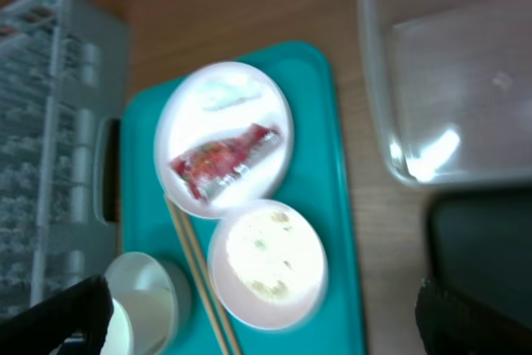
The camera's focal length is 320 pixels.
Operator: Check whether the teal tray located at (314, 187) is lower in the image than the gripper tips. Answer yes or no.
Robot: no
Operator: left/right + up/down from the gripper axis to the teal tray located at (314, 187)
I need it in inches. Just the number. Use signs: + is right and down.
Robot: (2.1, 3.2)
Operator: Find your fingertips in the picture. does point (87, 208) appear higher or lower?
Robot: higher
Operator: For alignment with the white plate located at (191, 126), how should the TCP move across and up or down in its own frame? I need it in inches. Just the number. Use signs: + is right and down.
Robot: (-3.6, 1.6)
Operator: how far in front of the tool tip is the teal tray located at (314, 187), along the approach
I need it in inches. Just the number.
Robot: 9.2
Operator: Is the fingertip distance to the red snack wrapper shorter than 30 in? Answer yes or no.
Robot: yes
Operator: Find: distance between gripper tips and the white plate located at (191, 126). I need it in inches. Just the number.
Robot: 13.3
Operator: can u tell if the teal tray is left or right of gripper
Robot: right
